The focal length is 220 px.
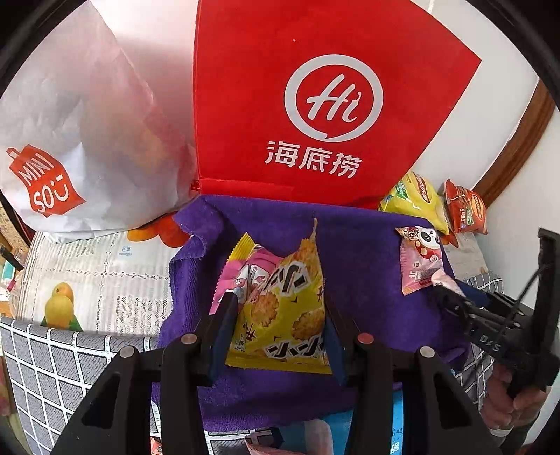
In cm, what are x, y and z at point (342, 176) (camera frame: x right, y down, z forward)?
(7.0, -7.0, 21.1)

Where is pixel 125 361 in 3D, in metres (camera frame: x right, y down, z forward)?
(-0.056, 0.044, 0.056)

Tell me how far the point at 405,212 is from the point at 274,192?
201 millimetres

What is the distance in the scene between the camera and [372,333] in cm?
20.2

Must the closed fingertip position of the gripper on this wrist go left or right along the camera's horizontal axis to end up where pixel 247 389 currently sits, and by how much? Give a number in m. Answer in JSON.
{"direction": "left", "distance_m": 0.023}

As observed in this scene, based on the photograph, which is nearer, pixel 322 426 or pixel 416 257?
pixel 322 426

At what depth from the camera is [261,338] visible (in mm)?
93

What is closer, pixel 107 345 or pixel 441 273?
pixel 107 345

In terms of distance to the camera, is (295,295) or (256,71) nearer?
(295,295)

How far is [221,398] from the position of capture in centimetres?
12.3

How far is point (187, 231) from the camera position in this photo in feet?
0.599

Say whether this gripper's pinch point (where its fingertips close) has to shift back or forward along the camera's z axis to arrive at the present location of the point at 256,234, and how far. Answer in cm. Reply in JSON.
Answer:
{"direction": "forward", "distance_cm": 10.6}

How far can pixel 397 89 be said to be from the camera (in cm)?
12.2

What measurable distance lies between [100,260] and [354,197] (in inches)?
12.01

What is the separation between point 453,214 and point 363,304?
343 millimetres

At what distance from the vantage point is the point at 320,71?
11.9cm

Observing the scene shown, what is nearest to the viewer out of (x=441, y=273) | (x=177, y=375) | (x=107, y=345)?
(x=177, y=375)

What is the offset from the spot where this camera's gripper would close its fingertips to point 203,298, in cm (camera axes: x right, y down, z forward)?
(-6.0, 1.0, 3.6)

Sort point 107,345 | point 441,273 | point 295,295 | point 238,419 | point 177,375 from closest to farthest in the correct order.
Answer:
point 177,375, point 295,295, point 238,419, point 107,345, point 441,273

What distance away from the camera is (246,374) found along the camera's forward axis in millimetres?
154

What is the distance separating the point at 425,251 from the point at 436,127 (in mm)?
150

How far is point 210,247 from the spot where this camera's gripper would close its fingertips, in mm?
84

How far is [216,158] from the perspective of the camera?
18.7 centimetres

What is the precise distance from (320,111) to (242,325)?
16.6 centimetres

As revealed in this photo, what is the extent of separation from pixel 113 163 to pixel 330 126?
7.34 inches

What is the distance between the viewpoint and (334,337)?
80mm

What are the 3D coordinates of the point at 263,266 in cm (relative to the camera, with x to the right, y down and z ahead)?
(-0.9, 1.5, 14.5)
